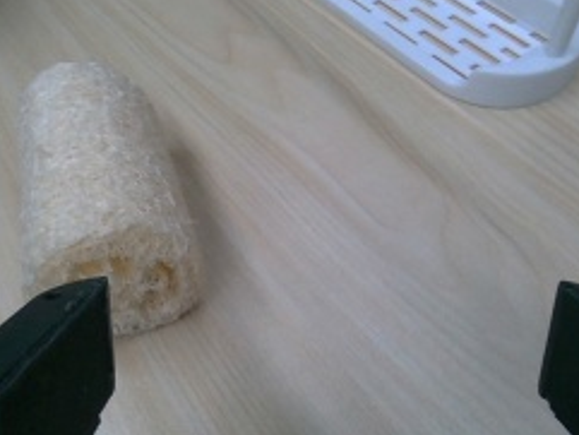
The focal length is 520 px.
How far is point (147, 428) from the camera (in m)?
0.150
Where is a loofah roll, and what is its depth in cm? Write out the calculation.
Location: (104, 210)
Edges: (21, 201), (180, 197)
Apparent size = √((180 - 21)² + (201 - 197)²) = 159 px
Actual size ≈ 4.3 cm
Distance from the camera = focal length × actual size / apparent size = 520 × 4.3 / 159 = 14.1 cm
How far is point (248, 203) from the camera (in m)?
0.192
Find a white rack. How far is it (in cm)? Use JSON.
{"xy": [486, 32], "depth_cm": 23.2}
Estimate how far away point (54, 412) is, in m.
0.071
